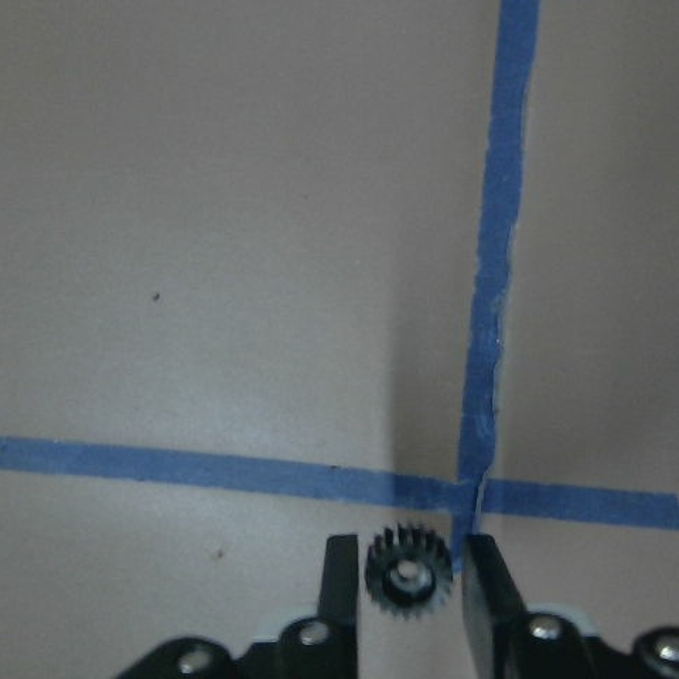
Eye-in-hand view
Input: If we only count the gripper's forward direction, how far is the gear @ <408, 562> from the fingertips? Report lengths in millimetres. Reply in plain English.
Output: The along-axis distance from the fingertips to the gear @ <408, 562> works out to 8 mm.
